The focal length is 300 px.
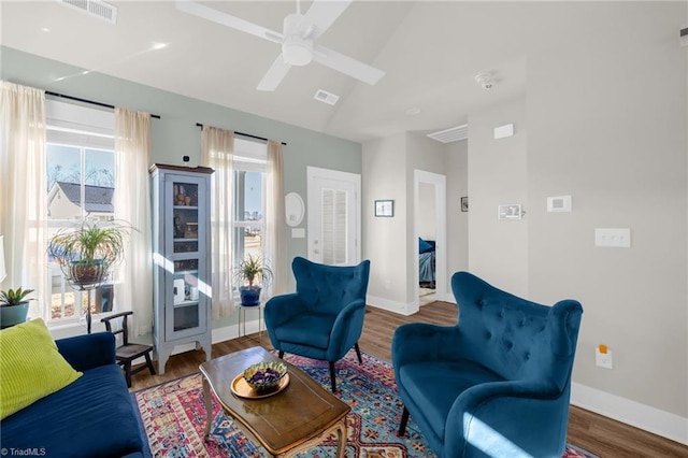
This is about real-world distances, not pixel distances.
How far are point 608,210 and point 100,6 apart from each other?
4.06m

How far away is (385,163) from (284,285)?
2.43 m

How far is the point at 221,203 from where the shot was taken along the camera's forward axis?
340 cm

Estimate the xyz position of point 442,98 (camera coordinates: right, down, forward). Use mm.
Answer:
(1086, -1442, 3309)

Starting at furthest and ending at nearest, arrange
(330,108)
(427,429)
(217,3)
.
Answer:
(330,108)
(217,3)
(427,429)

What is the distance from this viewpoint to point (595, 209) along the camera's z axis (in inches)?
85.2

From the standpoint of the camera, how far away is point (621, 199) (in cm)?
205

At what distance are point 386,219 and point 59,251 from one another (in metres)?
3.78

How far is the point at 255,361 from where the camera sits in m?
1.91

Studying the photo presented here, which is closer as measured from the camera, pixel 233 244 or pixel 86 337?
pixel 86 337

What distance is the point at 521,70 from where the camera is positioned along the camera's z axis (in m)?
2.72

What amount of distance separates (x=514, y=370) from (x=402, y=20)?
326 centimetres

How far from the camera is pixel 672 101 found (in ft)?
6.11

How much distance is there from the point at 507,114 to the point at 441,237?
2317 millimetres

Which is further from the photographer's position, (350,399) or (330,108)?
(330,108)

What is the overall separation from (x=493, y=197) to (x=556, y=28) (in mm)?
1701

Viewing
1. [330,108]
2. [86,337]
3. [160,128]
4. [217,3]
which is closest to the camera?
[86,337]

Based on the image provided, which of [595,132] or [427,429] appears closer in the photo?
[427,429]

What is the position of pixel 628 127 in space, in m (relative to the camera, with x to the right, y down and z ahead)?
(1.91, -0.68, 2.01)

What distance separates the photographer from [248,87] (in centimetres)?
338

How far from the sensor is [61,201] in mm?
2543

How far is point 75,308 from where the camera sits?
8.90ft

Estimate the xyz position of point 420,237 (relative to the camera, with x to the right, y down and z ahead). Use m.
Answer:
(1.63, 0.17, 6.34)
